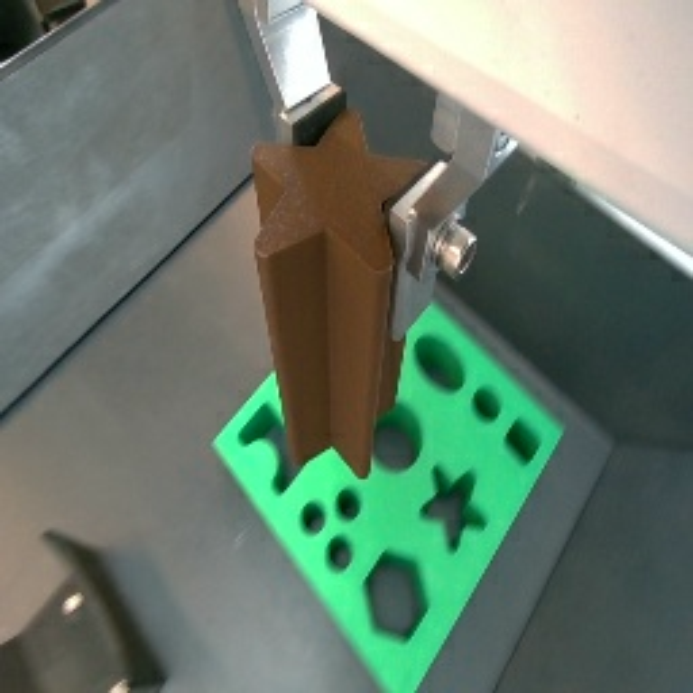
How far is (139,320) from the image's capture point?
500mm

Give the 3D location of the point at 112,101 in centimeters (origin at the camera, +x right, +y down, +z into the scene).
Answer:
(-26.6, -21.6, 49.1)

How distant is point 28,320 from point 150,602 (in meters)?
0.269

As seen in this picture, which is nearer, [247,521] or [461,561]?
[461,561]

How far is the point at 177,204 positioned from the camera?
0.531 metres

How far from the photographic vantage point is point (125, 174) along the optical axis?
19.72 inches

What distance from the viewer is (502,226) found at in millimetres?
421

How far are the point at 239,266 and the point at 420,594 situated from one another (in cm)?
34.5

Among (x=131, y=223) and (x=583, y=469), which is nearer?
(x=583, y=469)

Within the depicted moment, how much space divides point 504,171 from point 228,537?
1.222 ft

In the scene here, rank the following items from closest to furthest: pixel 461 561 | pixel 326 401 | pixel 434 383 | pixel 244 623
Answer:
pixel 326 401 < pixel 461 561 < pixel 244 623 < pixel 434 383

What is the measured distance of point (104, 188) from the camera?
1.609 ft

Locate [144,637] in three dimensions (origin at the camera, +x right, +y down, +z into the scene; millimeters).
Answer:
(-175, 197, 378)

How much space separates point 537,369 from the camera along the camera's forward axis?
462mm

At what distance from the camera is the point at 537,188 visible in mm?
383

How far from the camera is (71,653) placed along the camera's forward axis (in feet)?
1.210

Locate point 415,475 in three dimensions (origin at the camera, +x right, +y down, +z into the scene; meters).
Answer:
(0.068, 0.086, 0.375)

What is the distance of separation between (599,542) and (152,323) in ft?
1.620

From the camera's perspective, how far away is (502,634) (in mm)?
371

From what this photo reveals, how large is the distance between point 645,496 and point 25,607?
572 mm

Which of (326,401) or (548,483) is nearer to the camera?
(326,401)

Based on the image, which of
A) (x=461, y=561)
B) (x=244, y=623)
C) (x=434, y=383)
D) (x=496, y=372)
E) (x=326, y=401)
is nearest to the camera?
(x=326, y=401)

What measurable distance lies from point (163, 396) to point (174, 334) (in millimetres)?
59
